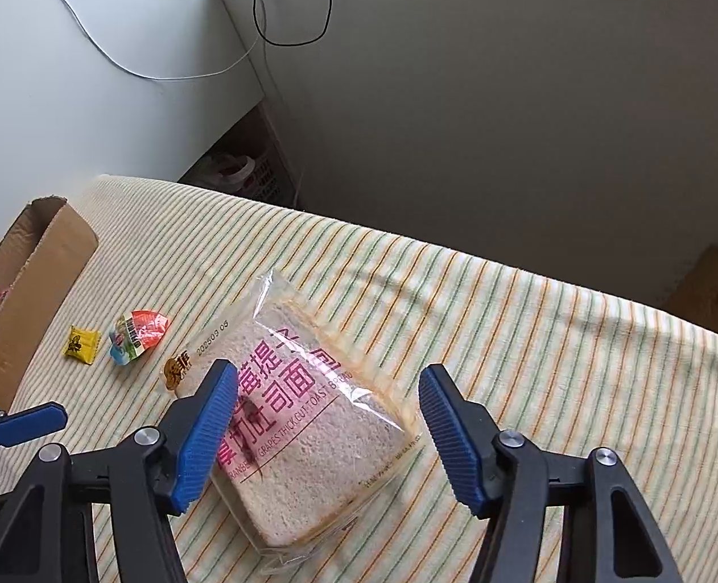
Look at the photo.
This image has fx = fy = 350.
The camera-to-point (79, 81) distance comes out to 317 millimeters.
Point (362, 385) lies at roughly 133 millimeters from the camera.
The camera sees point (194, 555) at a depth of 131 millimeters.
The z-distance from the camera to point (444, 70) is 430 millimeters.
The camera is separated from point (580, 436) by 131 millimeters.
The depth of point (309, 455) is 123 millimeters.
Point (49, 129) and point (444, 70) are 587 millimeters apart.
